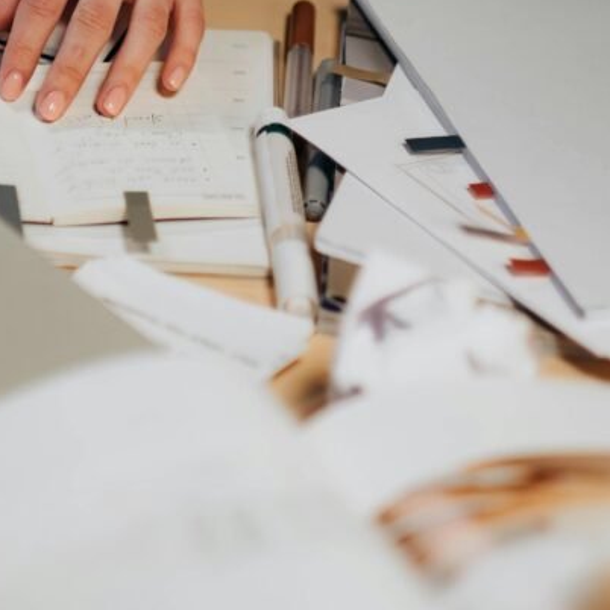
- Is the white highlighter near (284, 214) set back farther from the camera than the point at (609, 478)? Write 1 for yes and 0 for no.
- 1
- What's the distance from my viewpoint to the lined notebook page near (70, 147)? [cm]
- 120.2 centimetres.
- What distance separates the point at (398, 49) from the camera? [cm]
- 126.2 centimetres.
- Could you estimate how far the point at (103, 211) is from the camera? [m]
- 1.157 metres.
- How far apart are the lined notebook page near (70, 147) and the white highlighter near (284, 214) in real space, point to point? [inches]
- 4.5 inches.
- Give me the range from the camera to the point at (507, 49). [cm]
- 127.0 centimetres.
